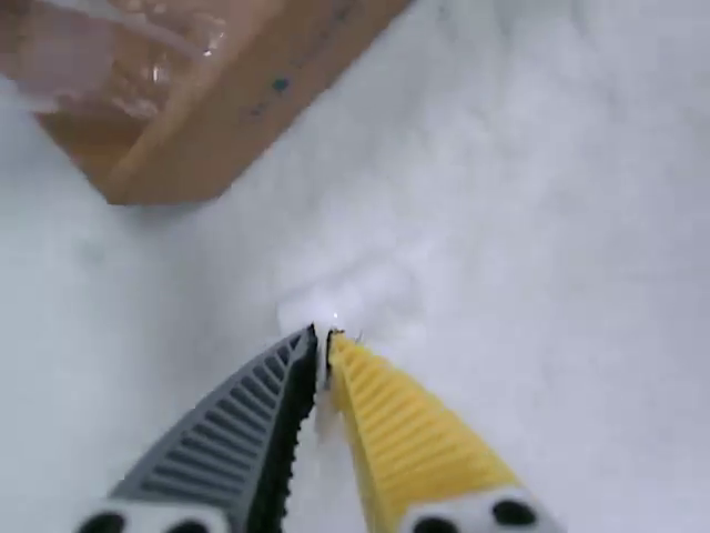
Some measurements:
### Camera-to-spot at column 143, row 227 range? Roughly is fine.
19 centimeters

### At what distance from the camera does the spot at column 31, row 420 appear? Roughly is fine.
23 centimeters

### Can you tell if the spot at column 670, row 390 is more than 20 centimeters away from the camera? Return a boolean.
false

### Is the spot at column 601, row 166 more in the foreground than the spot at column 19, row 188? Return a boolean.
true

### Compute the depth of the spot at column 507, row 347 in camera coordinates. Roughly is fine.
16 centimeters

